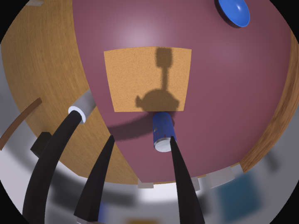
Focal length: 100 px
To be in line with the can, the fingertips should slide 46 mm right.
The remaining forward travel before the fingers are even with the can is 108 mm.
